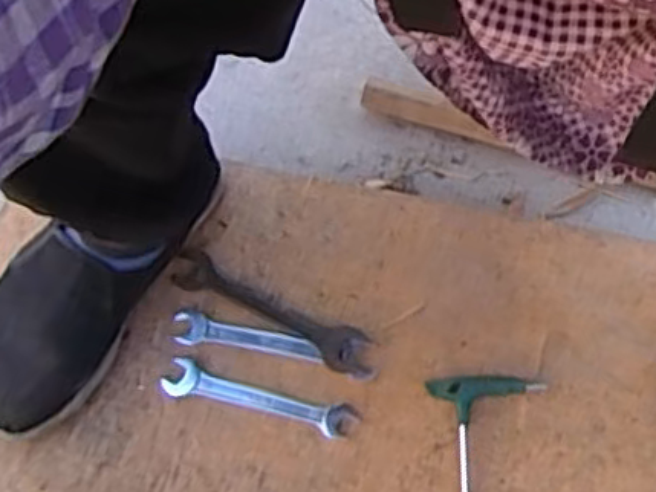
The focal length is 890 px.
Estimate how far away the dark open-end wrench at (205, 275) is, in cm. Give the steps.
Edges: (179, 272), (373, 370)
Actual size parallel to the image plane ≈ 17.0 cm
Size in the image = sqrt((373 - 179)^2 + (370 - 272)^2) = 217 px
Distance = focal length * actual size / size in the image = 890 * 17.0 / 217 = 69.7 cm
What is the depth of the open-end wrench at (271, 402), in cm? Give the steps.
Edges: (163, 377), (347, 424)
Actual size parallel to the image plane ≈ 14.4 cm
Size in the image = sqrt((347 - 163)^2 + (424 - 377)^2) = 190 px
Distance = focal length * actual size / size in the image = 890 * 14.4 / 190 = 67.5 cm
